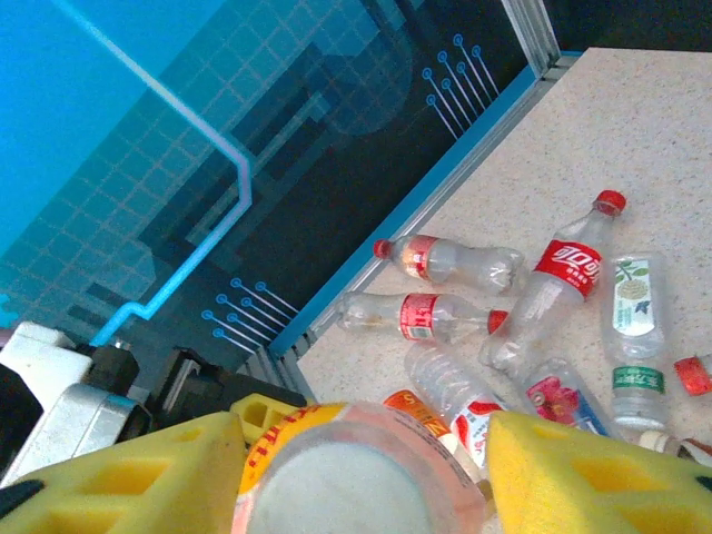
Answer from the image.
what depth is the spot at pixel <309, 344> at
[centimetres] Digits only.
74.9
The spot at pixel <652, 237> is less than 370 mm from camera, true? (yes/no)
no
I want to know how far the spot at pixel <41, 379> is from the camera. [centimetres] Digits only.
14.7
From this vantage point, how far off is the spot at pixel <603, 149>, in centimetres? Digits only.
57.5
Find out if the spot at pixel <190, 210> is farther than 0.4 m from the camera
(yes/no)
yes
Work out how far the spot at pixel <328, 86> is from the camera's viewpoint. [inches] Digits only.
25.4
